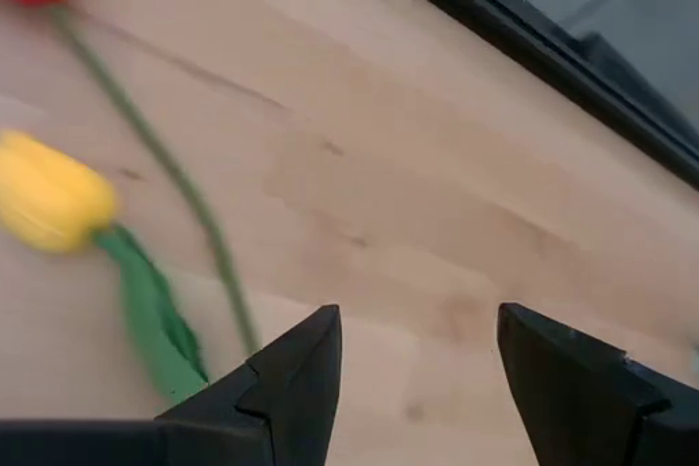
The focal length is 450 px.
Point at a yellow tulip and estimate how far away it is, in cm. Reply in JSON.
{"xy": [51, 200], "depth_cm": 15.6}
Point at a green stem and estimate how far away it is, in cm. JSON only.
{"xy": [106, 86], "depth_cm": 18.9}
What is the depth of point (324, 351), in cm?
8.7
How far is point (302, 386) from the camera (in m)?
0.07
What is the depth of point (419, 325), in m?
0.26
